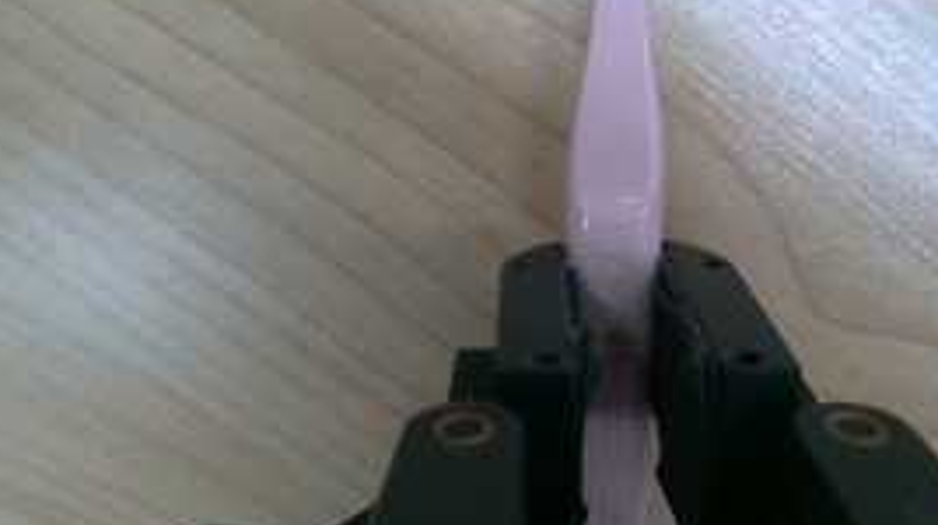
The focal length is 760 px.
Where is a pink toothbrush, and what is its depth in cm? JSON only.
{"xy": [614, 183], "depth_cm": 9.0}
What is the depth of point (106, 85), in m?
0.12
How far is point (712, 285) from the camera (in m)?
0.09
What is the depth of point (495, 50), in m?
0.11
